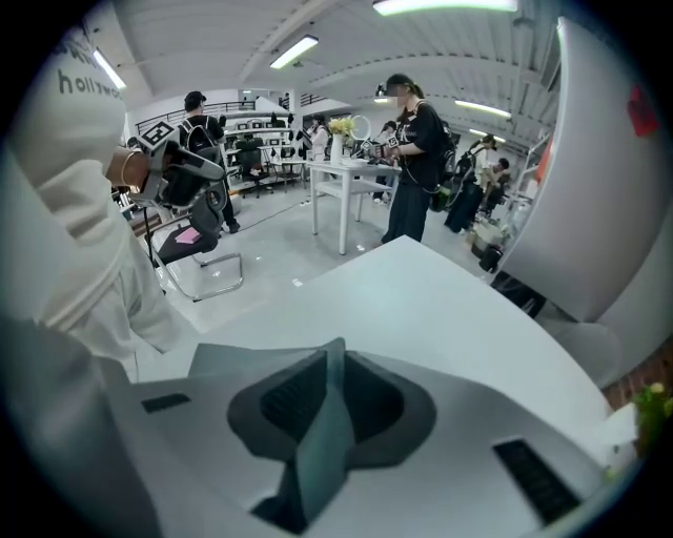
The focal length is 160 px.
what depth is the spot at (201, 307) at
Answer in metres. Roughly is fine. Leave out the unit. 1.0
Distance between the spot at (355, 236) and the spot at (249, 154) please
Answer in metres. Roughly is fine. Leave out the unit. 3.1
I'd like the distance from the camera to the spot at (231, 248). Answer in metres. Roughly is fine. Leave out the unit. 1.6
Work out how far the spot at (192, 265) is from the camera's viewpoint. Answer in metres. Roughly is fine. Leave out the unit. 1.3
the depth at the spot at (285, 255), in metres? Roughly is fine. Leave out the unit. 1.5
